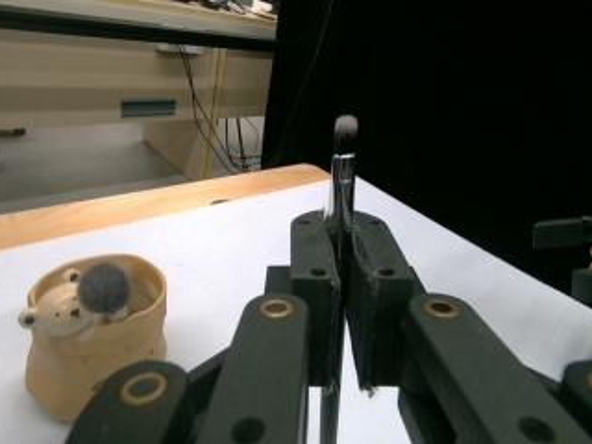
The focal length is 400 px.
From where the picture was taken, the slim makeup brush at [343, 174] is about 9.4 cm away.
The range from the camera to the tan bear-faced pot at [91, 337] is 21.9 cm.
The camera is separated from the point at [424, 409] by 7.4 cm.
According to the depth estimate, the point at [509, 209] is 111.2 cm from the camera.
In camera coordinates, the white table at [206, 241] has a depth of 44.5 cm.
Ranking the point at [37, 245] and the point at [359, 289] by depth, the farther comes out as the point at [37, 245].
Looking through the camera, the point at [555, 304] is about 47.8 cm away.
